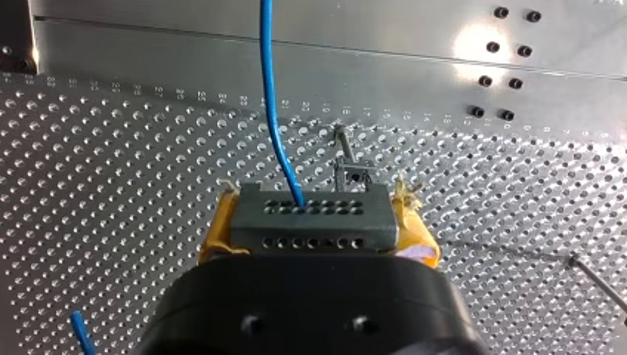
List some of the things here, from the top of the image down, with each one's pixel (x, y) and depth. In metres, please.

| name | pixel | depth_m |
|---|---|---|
| metal rod | [340, 133] | 0.432 |
| metal rod | [575, 262] | 0.495 |

